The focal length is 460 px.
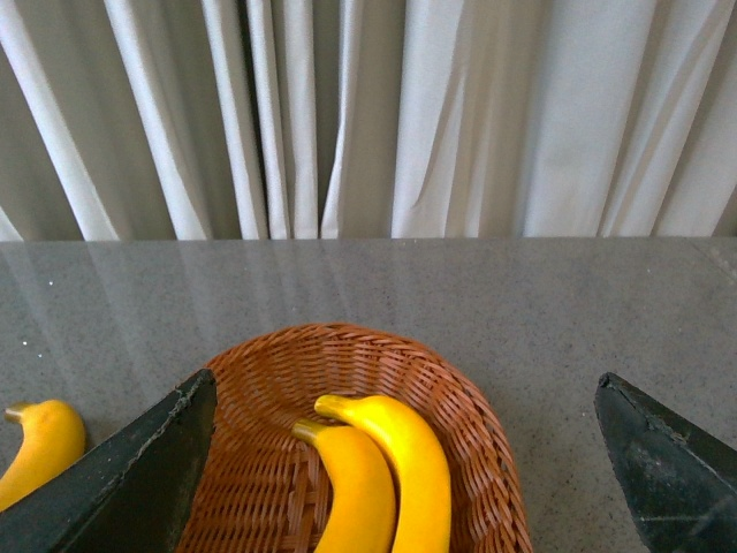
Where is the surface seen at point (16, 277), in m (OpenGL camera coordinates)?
(-0.446, 0.006, -0.575)

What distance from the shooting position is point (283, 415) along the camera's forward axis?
37.1cm

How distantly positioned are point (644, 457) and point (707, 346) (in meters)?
0.469

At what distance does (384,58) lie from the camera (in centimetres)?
53.1

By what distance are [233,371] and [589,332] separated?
35.5 centimetres

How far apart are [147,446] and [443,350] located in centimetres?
39.9

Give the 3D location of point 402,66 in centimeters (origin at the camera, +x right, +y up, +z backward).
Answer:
(3.9, 24.9, -52.8)

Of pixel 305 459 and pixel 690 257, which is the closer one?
pixel 305 459

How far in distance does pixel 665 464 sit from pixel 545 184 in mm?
576

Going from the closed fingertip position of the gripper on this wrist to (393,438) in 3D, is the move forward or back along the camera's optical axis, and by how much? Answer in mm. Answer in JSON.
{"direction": "forward", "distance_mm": 210}

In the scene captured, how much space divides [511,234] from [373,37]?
0.331 m

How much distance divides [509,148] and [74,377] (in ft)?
1.822

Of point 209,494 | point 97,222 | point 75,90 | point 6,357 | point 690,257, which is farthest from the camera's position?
point 97,222

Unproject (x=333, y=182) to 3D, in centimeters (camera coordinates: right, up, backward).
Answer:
(-4.7, 12.9, -60.0)

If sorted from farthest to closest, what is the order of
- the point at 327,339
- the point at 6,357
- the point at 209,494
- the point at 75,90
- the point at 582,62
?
1. the point at 75,90
2. the point at 582,62
3. the point at 6,357
4. the point at 327,339
5. the point at 209,494

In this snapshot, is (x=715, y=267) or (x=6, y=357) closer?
(x=6, y=357)

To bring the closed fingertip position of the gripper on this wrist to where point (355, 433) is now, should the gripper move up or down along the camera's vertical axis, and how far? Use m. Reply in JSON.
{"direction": "down", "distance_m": 0.085}

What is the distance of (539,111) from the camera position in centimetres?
55.9

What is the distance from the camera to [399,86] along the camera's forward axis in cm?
55.4

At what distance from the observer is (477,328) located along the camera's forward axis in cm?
48.2

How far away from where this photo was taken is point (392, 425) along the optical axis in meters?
0.319

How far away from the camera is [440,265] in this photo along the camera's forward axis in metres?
0.590

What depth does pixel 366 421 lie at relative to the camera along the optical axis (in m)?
0.330

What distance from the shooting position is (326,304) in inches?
20.59

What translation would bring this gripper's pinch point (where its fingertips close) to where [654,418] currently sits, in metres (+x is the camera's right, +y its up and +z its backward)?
(0.044, -0.002, 0.019)

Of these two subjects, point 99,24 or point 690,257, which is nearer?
point 99,24

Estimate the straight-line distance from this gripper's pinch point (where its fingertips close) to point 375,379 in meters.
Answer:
0.282
